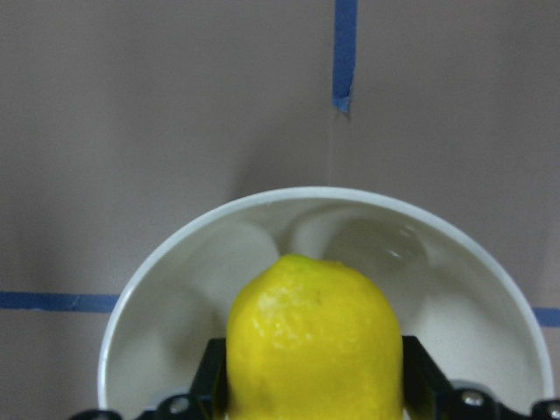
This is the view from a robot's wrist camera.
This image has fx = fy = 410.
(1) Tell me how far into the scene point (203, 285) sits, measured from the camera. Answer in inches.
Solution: ~7.1 in
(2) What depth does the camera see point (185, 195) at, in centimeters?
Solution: ~20.1 cm
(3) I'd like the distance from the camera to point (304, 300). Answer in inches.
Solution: ~5.5 in
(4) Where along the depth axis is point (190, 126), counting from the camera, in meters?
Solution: ~0.195 m
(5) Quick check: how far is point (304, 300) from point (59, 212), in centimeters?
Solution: ~14.3 cm
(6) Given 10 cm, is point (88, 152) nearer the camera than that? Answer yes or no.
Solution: no
